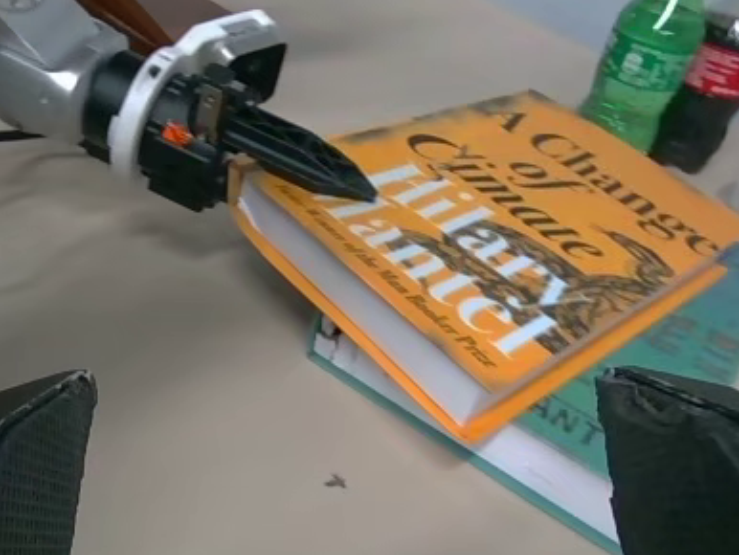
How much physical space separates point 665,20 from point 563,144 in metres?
0.169

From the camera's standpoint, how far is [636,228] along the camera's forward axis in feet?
1.295

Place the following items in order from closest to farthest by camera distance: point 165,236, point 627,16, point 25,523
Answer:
point 25,523 < point 165,236 < point 627,16

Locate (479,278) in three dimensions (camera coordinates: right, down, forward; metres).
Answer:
(0.046, 0.001, 0.327)

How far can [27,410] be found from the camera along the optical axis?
77 millimetres

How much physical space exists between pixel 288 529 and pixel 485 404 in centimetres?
8.9

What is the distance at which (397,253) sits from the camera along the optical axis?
32.5 cm

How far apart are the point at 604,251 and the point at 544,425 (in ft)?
0.326

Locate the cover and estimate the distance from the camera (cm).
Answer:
(514, 270), 33.9 cm

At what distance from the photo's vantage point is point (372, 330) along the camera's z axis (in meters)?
0.316

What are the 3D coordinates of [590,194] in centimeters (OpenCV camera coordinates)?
(11.3, -4.3, 40.9)

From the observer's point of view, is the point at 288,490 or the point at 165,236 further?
the point at 165,236

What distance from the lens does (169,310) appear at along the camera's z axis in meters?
0.359

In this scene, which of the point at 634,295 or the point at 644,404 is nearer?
the point at 644,404

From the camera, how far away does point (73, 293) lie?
35.1 centimetres

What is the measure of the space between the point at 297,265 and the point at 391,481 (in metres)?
0.103

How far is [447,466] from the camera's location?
32.4 cm

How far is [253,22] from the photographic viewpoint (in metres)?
0.396
